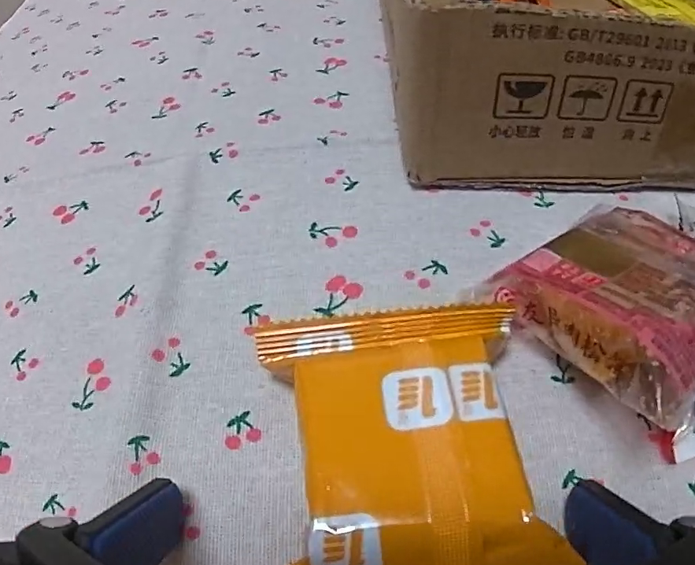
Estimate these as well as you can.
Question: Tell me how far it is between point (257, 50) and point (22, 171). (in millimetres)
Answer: 139 millimetres

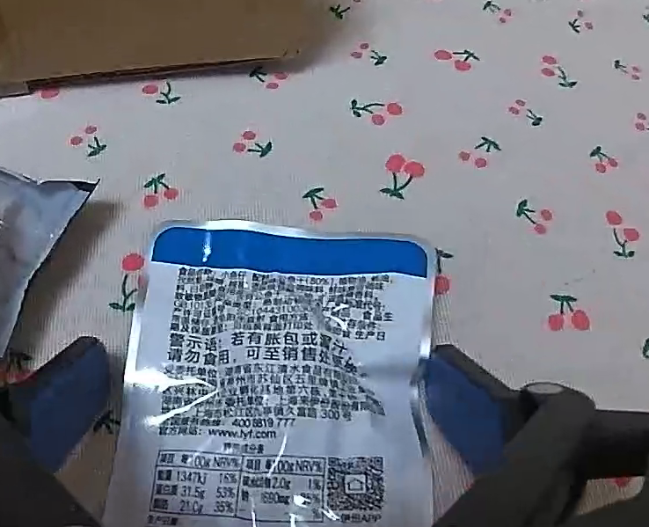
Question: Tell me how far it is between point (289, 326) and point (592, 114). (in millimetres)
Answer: 143 millimetres

